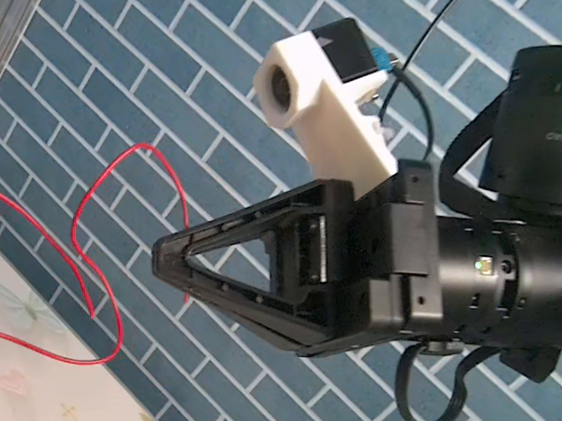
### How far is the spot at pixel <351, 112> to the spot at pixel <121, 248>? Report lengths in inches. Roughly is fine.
19

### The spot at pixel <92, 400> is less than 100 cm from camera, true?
Yes

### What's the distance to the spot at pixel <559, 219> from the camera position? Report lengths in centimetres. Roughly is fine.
28

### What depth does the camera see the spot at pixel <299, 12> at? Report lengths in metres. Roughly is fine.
0.65

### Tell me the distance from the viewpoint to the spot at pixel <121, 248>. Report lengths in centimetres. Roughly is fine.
70

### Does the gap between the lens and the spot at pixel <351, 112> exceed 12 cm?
Yes

